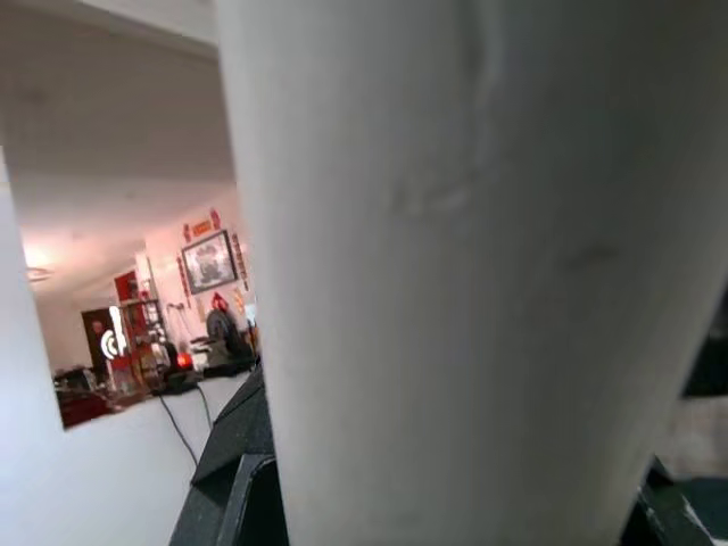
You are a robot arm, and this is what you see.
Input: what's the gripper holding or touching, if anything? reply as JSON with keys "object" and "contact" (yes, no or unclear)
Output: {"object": "large smooth pale grey object", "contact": "unclear"}
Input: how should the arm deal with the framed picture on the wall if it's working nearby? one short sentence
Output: Keep clear of it so it doesn't get knocked off the wall.
Input: Camera-to-spot @ (478, 262) range in millimeters? Roughly is fine.
Output: The range from the camera to the spot @ (478, 262) is 45 millimeters.
Input: How far is pixel (281, 87) from where the picture was taken in millimeters? Roughly is fine.
Output: The camera sees pixel (281, 87) at a depth of 46 millimeters.
Input: In this picture, how far from the camera is pixel (454, 330) in millimeters? Roughly is fine.
Output: Relative to the camera, pixel (454, 330) sits at a depth of 47 millimeters.
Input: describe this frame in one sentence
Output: A large, blurry pale grey object fills most of the view in front of black gripper parts, with a tilted room behind it on the left showing a framed picture, red decorations and cluttered shelves through a wall opening.
